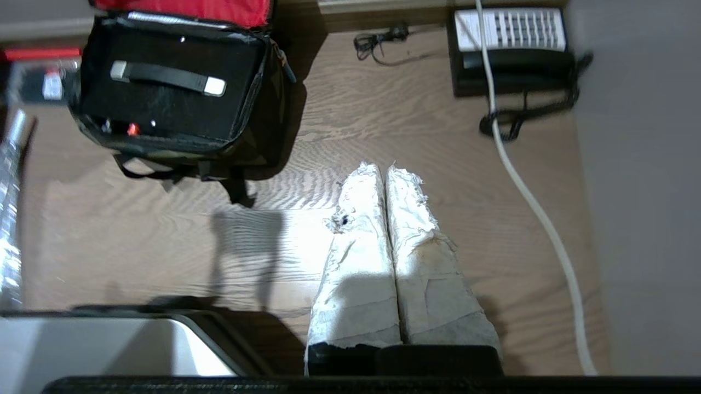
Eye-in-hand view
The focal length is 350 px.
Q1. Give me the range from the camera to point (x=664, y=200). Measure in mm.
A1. 450 millimeters.

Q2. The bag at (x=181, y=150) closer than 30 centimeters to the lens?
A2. No.

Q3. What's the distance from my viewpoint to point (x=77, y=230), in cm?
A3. 68.5 centimeters.

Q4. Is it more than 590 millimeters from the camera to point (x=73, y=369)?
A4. No.

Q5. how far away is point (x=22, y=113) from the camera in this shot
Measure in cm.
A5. 72.4 centimeters.

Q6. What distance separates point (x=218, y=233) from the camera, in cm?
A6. 66.1 centimeters.

